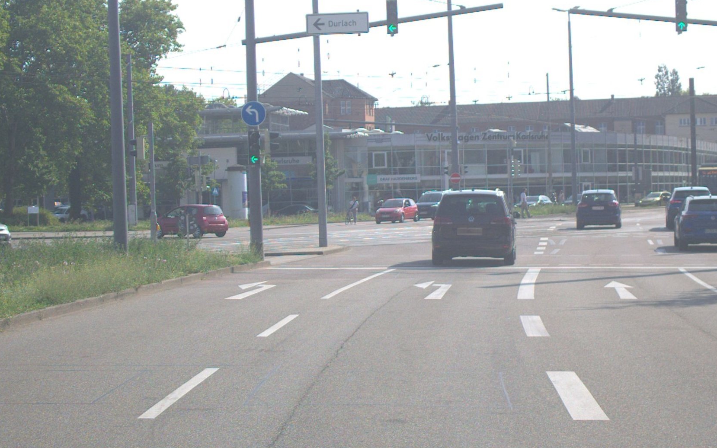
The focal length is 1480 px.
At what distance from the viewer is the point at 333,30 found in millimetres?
35446

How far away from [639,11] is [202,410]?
26787mm

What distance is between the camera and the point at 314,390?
38.8ft

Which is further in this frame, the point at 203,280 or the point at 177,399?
the point at 203,280

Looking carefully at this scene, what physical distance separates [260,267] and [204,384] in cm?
1945

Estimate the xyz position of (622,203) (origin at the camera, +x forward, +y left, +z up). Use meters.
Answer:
(59.49, -10.56, 0.84)

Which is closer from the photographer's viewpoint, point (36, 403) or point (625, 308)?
point (36, 403)

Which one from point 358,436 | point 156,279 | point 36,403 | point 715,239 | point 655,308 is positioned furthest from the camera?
point 715,239

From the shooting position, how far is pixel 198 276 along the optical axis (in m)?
26.4

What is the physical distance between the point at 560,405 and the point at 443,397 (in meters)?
0.96

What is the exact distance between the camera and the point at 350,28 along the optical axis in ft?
116

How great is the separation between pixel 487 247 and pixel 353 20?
22.2ft

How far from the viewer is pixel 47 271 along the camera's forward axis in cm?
2396

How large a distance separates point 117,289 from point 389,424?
1198cm

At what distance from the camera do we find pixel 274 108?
35630 millimetres

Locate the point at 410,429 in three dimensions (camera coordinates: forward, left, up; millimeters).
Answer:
(9930, -345, -1367)

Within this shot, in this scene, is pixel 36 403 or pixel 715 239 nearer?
pixel 36 403

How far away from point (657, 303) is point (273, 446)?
12962 millimetres

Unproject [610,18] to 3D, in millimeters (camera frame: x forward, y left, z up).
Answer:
(35978, -6109, 4944)

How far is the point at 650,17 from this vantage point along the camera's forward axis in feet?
116

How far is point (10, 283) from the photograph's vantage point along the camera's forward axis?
2075 centimetres

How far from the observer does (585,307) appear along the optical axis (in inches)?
813

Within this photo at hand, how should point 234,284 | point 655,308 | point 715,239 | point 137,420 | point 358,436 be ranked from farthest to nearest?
1. point 715,239
2. point 234,284
3. point 655,308
4. point 137,420
5. point 358,436
